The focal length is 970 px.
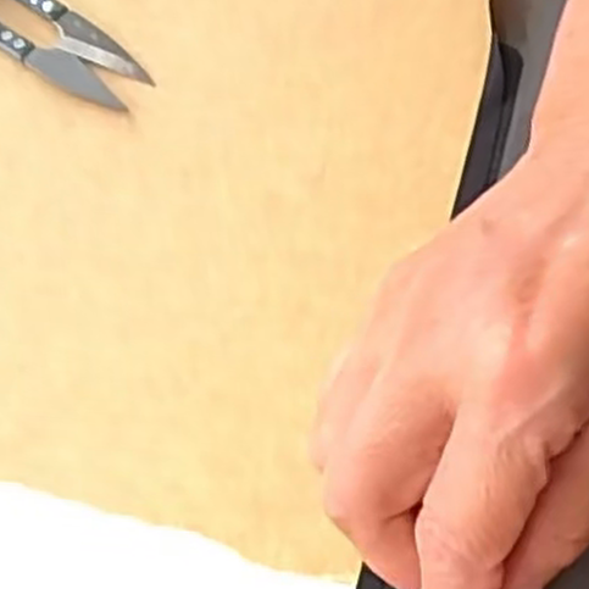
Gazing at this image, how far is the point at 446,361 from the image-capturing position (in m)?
0.206

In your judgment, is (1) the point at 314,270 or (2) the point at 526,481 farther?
(1) the point at 314,270

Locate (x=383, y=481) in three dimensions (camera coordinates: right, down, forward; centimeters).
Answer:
(2.0, 4.2, 21.6)

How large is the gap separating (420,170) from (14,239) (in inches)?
4.83

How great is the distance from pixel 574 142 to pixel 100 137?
0.482ft

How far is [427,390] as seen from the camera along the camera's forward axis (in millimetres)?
211

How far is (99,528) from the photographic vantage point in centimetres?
26.3

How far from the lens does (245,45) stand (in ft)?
1.044

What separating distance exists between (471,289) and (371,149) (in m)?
0.102

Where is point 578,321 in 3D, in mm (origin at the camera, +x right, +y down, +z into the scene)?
(58, 5, 197)

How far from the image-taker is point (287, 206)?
0.293 m

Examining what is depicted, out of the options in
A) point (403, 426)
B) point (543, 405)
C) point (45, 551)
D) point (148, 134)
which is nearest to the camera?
point (543, 405)

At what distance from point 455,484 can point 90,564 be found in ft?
0.359

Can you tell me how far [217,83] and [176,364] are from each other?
92 mm

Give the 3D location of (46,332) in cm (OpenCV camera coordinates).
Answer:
(-7.1, 1.1, 28.5)

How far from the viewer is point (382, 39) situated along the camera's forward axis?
0.315 metres

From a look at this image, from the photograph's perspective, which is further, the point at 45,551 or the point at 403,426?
the point at 45,551

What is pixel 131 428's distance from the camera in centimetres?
27.3

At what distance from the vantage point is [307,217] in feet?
0.953

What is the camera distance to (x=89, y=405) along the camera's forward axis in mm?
276

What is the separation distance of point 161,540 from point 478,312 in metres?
0.114

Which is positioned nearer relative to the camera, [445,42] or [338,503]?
[338,503]

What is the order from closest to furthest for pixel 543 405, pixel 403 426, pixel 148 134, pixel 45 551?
pixel 543 405 → pixel 403 426 → pixel 45 551 → pixel 148 134
